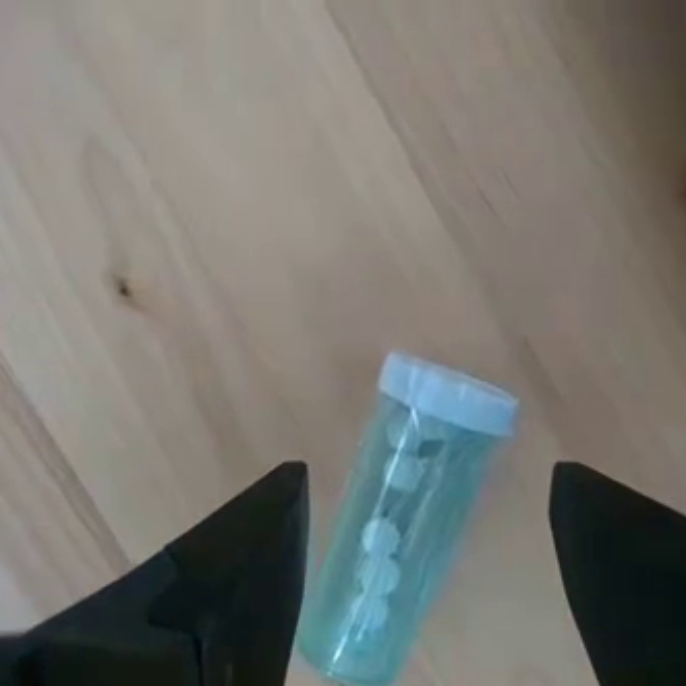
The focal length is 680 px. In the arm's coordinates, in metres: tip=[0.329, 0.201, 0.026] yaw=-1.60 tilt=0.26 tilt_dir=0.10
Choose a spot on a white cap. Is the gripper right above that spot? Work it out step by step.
White cap: at (446, 394)
Going straight down, the gripper lands at: (433, 461)
Error right in the picture ≈ 0.003 m
Error up in the picture ≈ 0.013 m
Picture right, in the arm's axes = (cos(yaw), sin(yaw)) = (cos(-1.60), sin(-1.60)) = (-0.029, -1.000)
Picture up, in the arm's axes = (-sin(yaw), cos(yaw)) = (1.000, -0.029)
Move = error right * picture right + error up * picture up = 0.003 * (-0.029, -1.000) + 0.013 * (1.000, -0.029) = (0.013, -0.003) m
Goal = tip + move = (0.329, 0.201) + (0.013, -0.003) = (0.342, 0.198) m
Distance to move = sqrt(0.013^2 + (-0.003)^2) = 0.013 m
Lined up (within 0.02 m)? 0.013 < 0.02, so yes
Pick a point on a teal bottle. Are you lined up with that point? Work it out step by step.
Teal bottle: at (398, 525)
Going straight down, the gripper lands at: (433, 461)
Error right in the picture ≈ -0.007 m
Error up in the picture ≈ -0.014 m
Picture right, in the arm's axes = (cos(yaw), sin(yaw)) = (cos(-1.60), sin(-1.60)) = (-0.029, -1.000)
Picture up, in the arm's axes = (-sin(yaw), cos(yaw)) = (1.000, -0.029)
Move = error right * picture right + error up * picture up = -0.007 * (-0.029, -1.000) + (-0.014) * (1.000, -0.029) = (-0.014, 0.007) m
Goal = tip + move = (0.329, 0.201) + (-0.014, 0.007) = (0.315, 0.208) m
Distance to move = sqrt((-0.014)^2 + 0.007^2) = 0.016 m
Lined up (within 0.02 m)? 0.016 < 0.02, so yes
